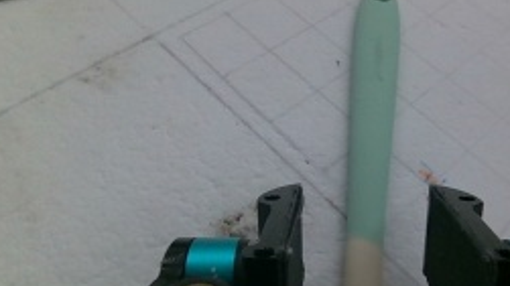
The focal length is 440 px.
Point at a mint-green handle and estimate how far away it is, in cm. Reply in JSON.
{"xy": [374, 31], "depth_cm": 15.6}
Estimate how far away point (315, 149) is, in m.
0.14
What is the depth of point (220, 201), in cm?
12.5
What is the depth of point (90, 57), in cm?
14.6
